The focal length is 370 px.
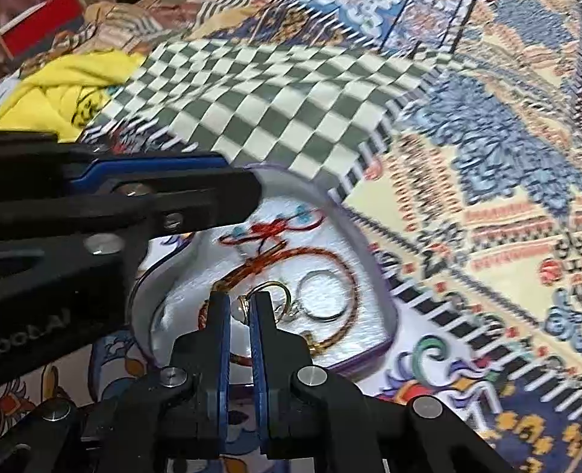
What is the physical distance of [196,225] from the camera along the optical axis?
10.2cm

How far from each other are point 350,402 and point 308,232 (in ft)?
0.311

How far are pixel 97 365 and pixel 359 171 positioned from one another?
0.161 metres

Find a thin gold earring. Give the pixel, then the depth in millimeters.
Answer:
[284,299], 146 millimeters

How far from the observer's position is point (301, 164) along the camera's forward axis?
0.200 meters

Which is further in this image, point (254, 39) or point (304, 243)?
point (254, 39)

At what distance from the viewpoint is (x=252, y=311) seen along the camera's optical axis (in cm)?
11.1

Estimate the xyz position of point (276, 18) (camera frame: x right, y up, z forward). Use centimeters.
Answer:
(-1.0, 25.8, 39.0)

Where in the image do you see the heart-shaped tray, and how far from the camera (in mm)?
(382,296), 136 mm

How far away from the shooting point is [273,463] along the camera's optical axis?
0.129 m

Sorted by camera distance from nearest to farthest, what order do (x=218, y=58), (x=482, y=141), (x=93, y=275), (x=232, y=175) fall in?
(x=93, y=275) → (x=232, y=175) → (x=482, y=141) → (x=218, y=58)

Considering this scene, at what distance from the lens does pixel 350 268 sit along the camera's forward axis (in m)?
0.150

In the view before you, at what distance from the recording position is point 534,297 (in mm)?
140

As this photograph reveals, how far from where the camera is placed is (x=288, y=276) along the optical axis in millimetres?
151

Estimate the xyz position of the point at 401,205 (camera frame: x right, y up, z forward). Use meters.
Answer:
(0.055, 0.015, 0.177)

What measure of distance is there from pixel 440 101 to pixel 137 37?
691mm

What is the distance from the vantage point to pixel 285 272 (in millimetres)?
152

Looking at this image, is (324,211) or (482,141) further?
(482,141)

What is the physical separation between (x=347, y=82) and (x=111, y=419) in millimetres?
203
